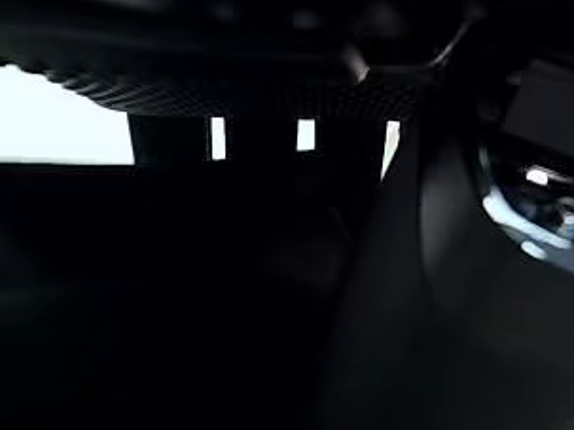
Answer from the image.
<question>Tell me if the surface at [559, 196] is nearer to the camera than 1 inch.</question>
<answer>no</answer>
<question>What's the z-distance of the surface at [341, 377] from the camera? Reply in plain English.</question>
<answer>Roughly 3 inches.</answer>
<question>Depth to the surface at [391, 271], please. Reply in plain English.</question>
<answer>3 inches or so.</answer>
